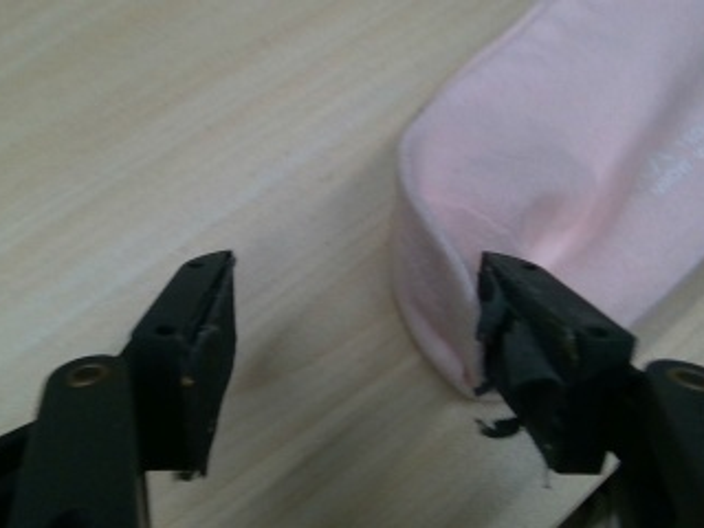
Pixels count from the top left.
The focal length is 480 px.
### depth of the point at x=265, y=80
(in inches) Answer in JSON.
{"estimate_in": 5.7}

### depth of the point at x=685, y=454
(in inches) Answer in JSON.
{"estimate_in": 2.2}

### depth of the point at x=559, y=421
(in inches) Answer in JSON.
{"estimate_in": 2.9}

